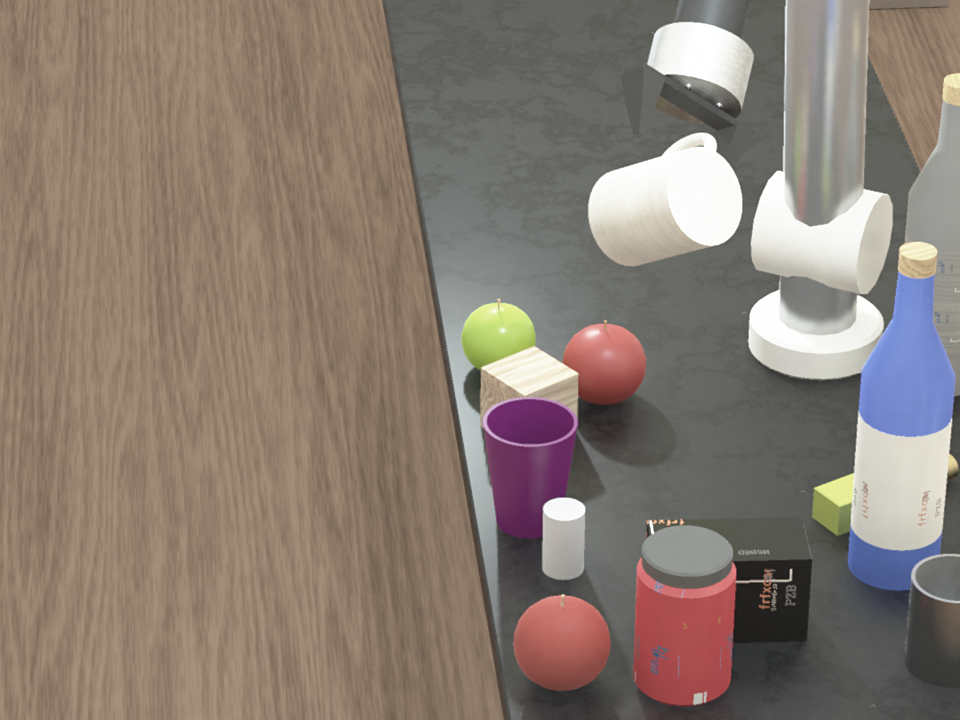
The jar @ x=684, y=616 is how far from the camera? Report lengths in cm. Roughly is fine. Write numbers in words. Two hundred sixty-five centimetres
In three-dimensional space, how far apart are the mug @ x=666, y=204 and the cup @ x=528, y=460? Report lengths in cm. Roughly is fine. Write numbers in words. Thirty-one centimetres
What depth does the camera see the bottle @ x=902, y=435 at? Report lengths in cm. Roughly is fine. Write numbers in words. Two hundred seventy-six centimetres
Depth of the mug @ x=666, y=204 from the viewer? Report lengths in cm. Roughly is fine. Write numbers in words. Two hundred sixty-five centimetres
